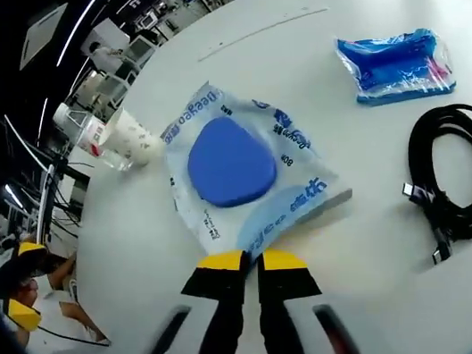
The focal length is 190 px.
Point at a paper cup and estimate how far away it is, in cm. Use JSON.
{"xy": [125, 137], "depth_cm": 21.3}
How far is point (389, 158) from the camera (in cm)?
10.9
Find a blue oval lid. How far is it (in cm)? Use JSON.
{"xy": [232, 170], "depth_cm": 15.6}
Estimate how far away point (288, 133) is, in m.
0.147
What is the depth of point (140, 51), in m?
2.123
